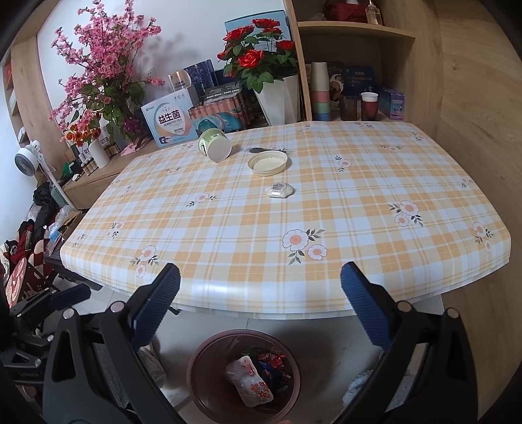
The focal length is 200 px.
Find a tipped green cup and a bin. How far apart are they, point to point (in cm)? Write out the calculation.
Tipped green cup: pixel (214, 145), depth: about 48.4 cm
Bin: pixel (199, 365), depth: about 36.5 cm
Difference across the image: about 54.8 cm
Depth difference = 48.4 - 36.5 = 11.9 cm
Distance = sqrt(difference across the image^2 + depth difference^2) = sqrt(54.8^2 + 11.9^2) = 56.1 cm
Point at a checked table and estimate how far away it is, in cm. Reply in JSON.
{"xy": [326, 261], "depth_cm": 25.4}
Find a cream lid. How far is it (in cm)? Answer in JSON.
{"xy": [268, 162], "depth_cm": 46.5}
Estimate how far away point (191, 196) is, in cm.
43.0
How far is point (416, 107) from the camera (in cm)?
49.6
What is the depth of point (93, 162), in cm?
102.6
